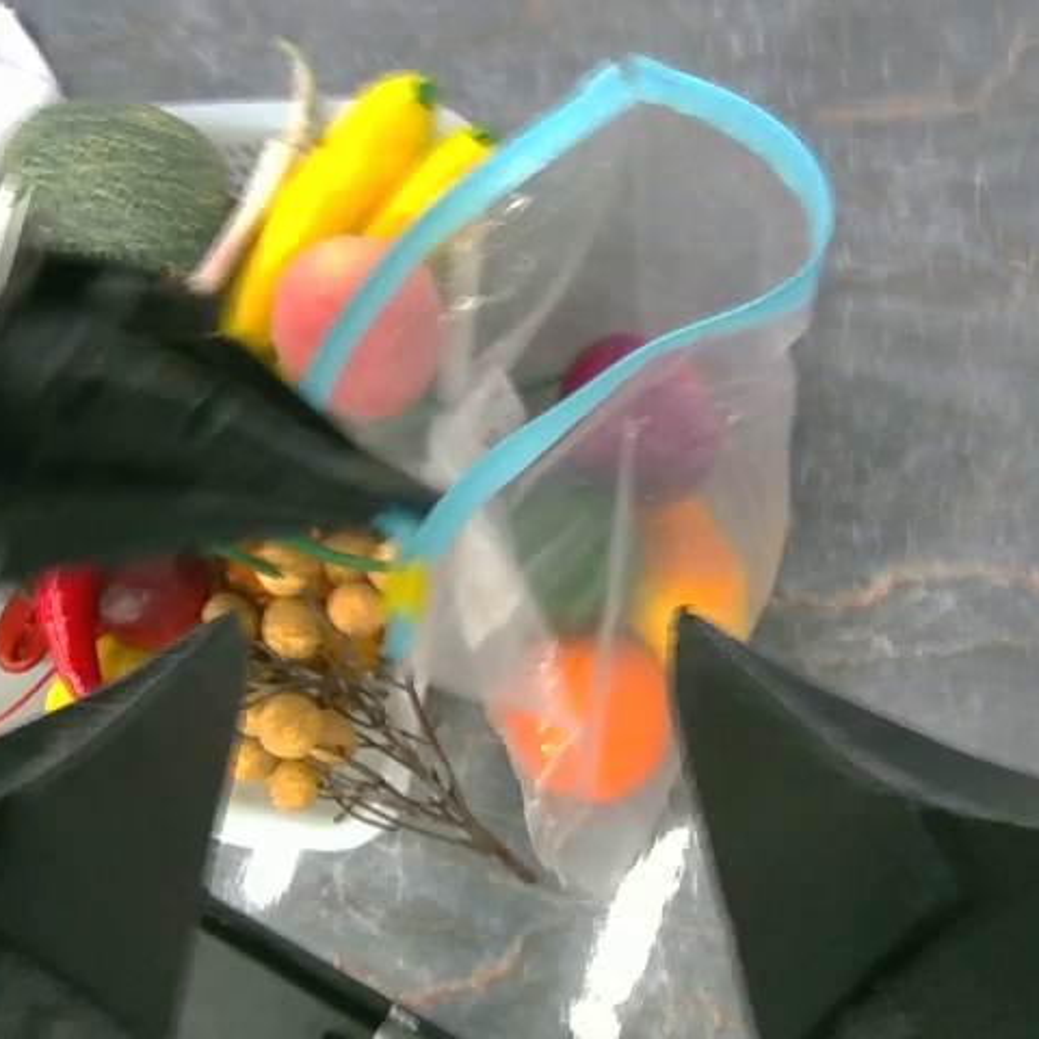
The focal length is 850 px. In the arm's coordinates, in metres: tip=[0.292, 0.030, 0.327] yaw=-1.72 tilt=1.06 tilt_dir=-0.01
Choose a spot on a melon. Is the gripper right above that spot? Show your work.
Melon: pixel (128, 182)
Going straight down, the gripper lands at: (601, 660)
Error right in the image ≈ -0.180 m
Error up in the image ≈ 0.202 m
Image right, in the arm's axes = (cos(yaw), sin(yaw)) = (cos(-1.72), sin(-1.72)) = (-0.149, -0.989)
Image up, in the arm's axes = (-sin(yaw), cos(yaw)) = (0.989, -0.149)
Move = error right × image right + error up × image up = -0.180 × (-0.149, -0.989) + 0.202 × (0.989, -0.149) = (0.227, 0.148) m
New position = tip + move = (0.292, 0.030) + (0.227, 0.148) = (0.519, 0.178) m
Length of the move = √(0.227² + 0.148²) = 0.271 m
Lined up (within 0.02 m)? 0.271 ≥ 0.02, so no
